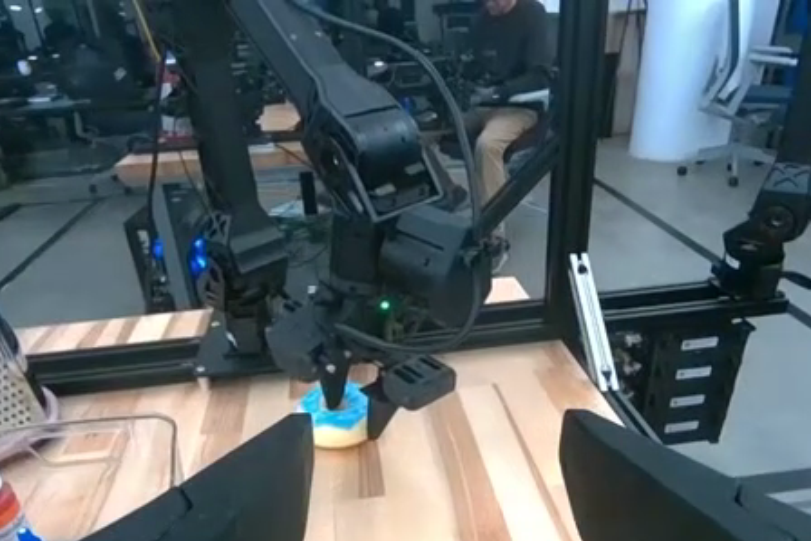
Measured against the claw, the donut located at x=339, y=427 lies left.
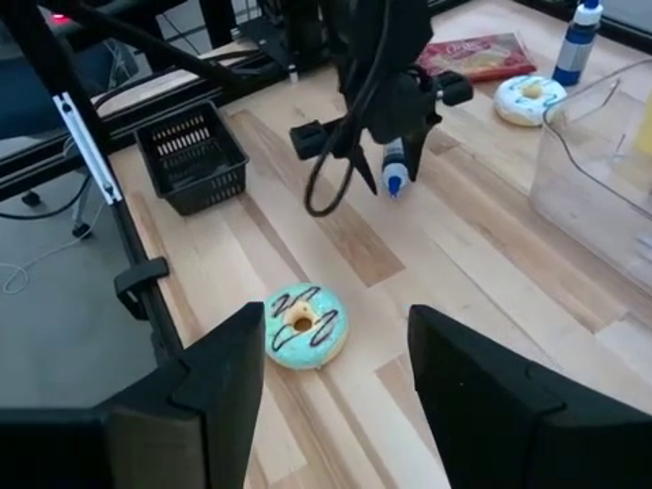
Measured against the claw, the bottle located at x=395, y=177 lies right.
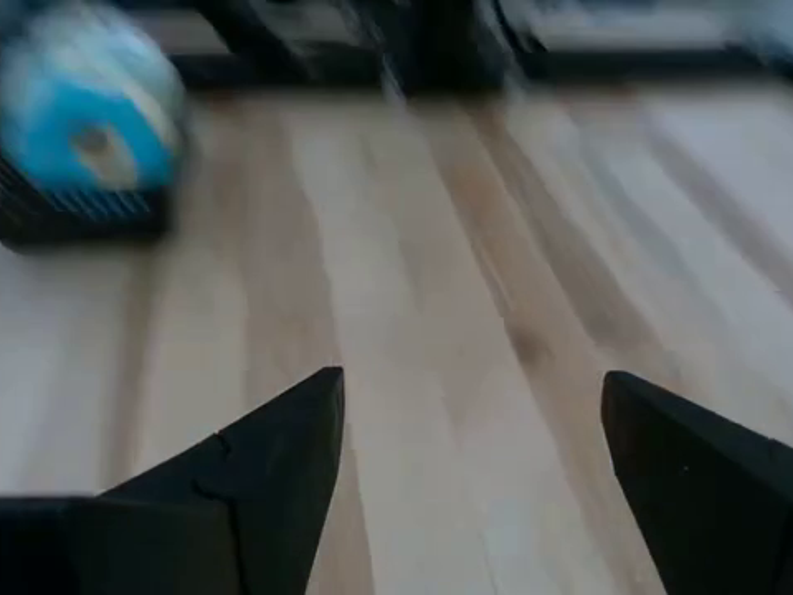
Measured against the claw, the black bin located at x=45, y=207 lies left.
